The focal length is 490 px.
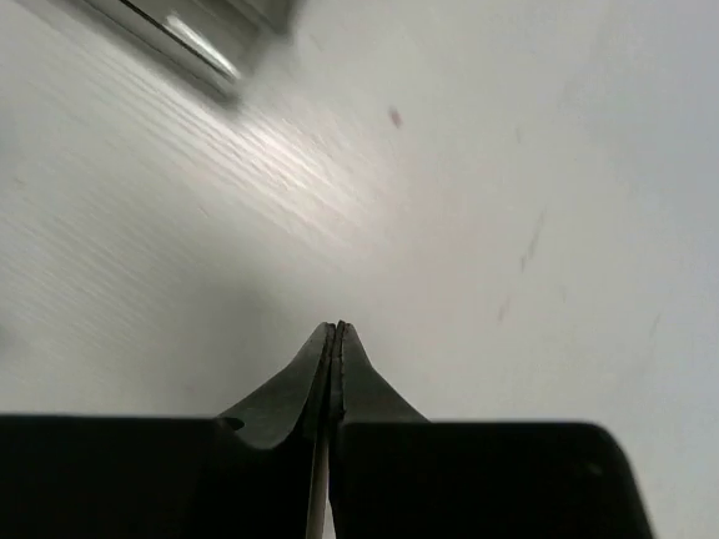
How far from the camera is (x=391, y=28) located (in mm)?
253

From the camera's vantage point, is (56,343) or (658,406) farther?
(658,406)

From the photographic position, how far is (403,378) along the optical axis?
0.280 meters

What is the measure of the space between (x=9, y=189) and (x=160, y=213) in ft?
0.223

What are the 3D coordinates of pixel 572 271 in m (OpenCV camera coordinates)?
(0.128, 0.001, 0.293)

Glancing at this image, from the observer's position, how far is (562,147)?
28.1 cm

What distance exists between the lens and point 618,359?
30.8 cm

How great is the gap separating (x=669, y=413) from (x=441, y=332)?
0.579 feet

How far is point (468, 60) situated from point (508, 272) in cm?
11.9

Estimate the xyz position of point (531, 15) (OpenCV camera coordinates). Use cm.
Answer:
(9.3, -13.8, 26.7)

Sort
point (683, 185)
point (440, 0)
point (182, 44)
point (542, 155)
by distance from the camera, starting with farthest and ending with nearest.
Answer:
point (683, 185) > point (542, 155) > point (440, 0) > point (182, 44)

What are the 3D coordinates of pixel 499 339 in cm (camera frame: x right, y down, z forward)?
(8.3, 4.2, 28.9)

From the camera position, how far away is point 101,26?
226 mm

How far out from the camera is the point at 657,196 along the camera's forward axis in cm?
29.8

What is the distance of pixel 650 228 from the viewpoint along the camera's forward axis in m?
0.301

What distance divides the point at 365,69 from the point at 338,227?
3.25 inches

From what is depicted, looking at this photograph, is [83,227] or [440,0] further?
[440,0]

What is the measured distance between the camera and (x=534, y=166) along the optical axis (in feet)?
0.916

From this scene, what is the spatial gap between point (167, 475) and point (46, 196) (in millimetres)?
247

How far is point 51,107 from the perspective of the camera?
0.226m

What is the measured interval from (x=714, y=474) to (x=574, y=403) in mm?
132

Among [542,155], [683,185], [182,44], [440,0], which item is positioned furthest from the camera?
[683,185]

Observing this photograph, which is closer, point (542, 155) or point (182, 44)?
point (182, 44)
